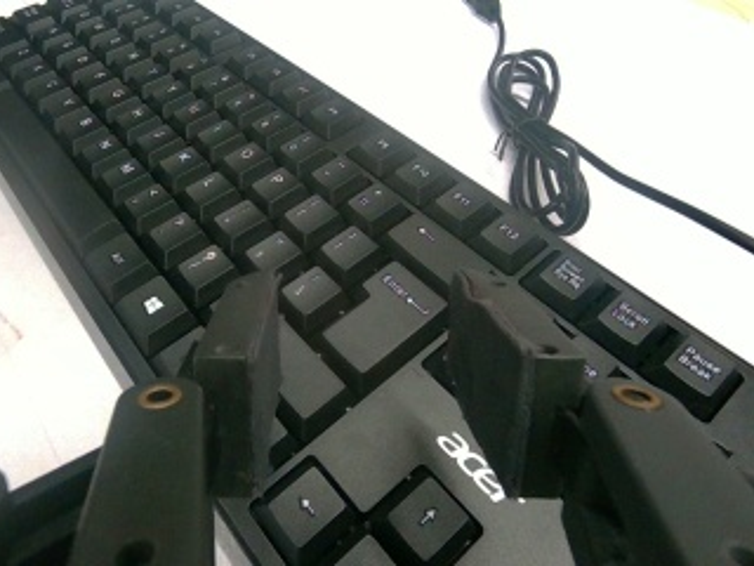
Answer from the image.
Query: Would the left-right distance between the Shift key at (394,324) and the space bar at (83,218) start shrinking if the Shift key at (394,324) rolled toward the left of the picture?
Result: Yes.
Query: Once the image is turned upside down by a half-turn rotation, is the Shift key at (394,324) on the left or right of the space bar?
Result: Left.
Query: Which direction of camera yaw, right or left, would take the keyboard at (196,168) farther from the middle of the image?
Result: Right.
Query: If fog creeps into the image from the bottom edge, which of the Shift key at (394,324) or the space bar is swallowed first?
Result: The Shift key.
